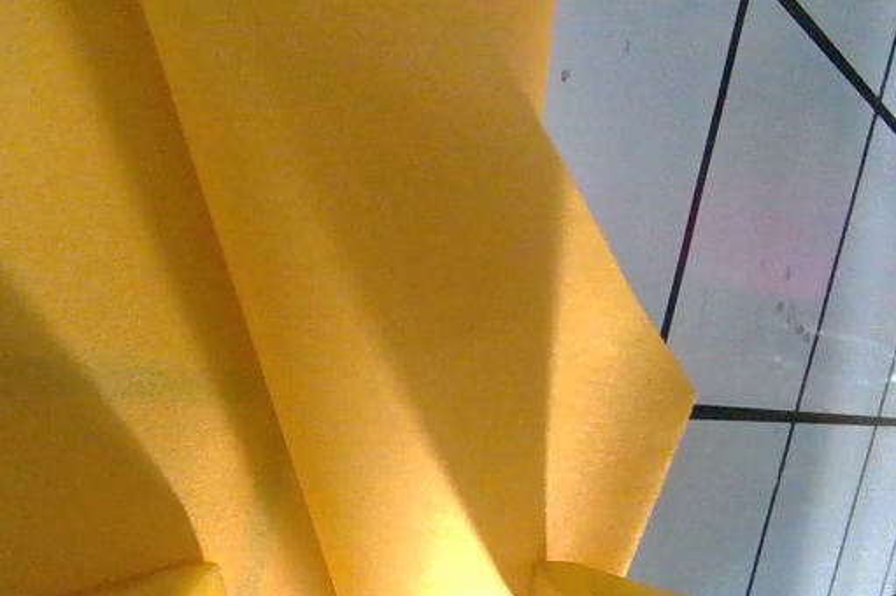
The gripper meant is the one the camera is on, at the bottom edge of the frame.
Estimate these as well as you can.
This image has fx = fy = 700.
**Question:** In this image, is the thin orange-yellow paper sheet at (42, 423) less than 11 cm from the tips of the fingers?
**Answer:** Yes.

